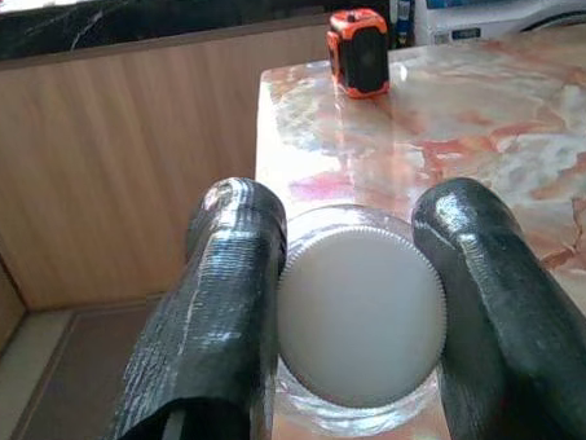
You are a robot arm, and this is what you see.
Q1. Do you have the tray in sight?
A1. Nope.

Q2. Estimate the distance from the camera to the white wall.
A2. No white wall in this image.

